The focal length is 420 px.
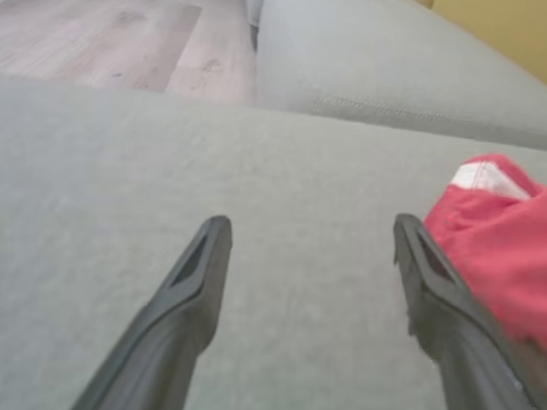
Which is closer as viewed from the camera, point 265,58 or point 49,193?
point 49,193

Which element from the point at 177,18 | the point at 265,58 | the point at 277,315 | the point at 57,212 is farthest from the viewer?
the point at 177,18

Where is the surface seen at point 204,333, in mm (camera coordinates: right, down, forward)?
(-14, 26, 85)

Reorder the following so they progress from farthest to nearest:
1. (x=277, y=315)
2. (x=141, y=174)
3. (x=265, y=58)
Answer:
1. (x=265, y=58)
2. (x=141, y=174)
3. (x=277, y=315)

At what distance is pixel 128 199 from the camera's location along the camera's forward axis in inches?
9.21

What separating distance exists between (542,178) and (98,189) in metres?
0.35

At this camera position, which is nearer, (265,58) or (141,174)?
(141,174)

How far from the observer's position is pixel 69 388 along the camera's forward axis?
0.15m

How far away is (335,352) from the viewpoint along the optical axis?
0.574 ft

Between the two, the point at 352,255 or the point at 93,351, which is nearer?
the point at 93,351

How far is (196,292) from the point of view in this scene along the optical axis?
82 mm

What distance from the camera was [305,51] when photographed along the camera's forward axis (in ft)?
2.26

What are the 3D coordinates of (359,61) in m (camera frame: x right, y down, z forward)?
(0.134, -0.223, 0.629)

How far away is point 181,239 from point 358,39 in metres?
0.62

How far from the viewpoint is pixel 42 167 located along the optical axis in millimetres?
247

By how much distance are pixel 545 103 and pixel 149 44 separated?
4.438 ft

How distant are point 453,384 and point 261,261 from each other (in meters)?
0.14

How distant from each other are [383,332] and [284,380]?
5.1 cm

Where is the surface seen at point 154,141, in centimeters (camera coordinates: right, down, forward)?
(-8.1, -4.4, 29.1)

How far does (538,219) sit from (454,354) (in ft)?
0.46

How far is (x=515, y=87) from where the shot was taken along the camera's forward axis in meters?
0.67

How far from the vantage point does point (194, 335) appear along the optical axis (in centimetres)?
8.1

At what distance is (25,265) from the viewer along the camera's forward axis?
18.9 cm
